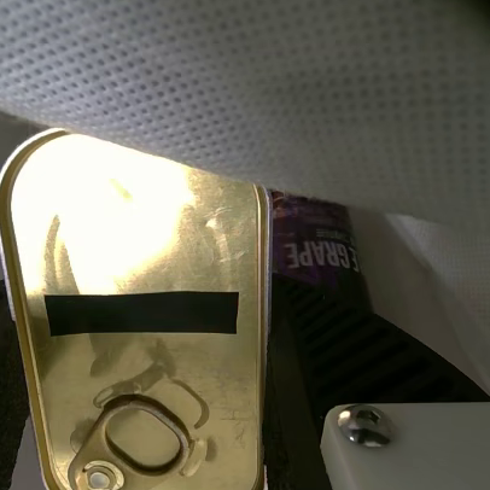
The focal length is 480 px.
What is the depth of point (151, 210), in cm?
9.2
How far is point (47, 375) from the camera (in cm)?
10.4
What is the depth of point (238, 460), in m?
0.106
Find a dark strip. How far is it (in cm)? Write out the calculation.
Position in the image: (209, 313)
Edge pixels: (49, 315), (237, 312)
Size in the image = √((237 - 49)² + (315 - 312)²) = 188 px
True size ≈ 3.9 cm
Depth = focal length × true size / size in the image = 480 × 3.9 / 188 = 10.0 cm
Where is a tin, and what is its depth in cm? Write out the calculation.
Position in the image: (136, 252)
Edge pixels: (18, 329), (266, 334)
Size in the image = √((266 - 18)² + (334 - 329)²) = 248 px
True size ≈ 5.2 cm
Depth = focal length × true size / size in the image = 480 × 5.2 / 248 = 10.1 cm
